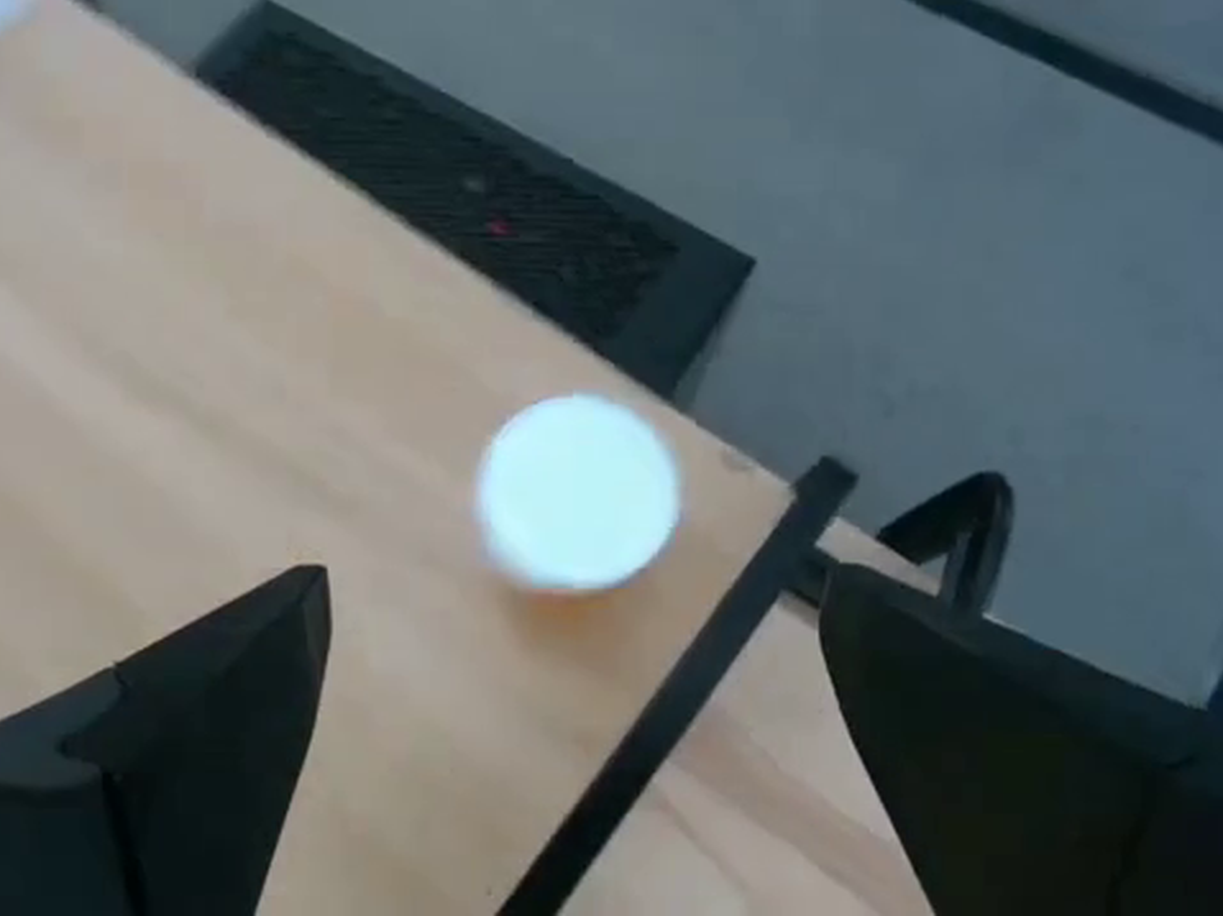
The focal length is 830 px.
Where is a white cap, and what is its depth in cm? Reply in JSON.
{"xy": [579, 472], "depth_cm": 18.9}
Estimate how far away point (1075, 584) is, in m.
1.21
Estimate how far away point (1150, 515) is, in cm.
123.5
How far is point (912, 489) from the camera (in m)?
1.26
